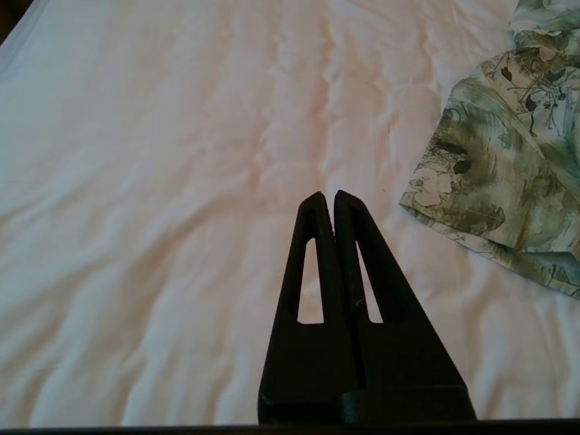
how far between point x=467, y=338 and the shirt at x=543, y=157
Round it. 20 centimetres.
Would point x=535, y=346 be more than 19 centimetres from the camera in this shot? Yes.
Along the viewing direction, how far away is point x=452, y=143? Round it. 39 centimetres.
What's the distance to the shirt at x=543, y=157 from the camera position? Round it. 37 centimetres.
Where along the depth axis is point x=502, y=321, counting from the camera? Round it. 30 centimetres.
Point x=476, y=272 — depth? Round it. 32 centimetres.
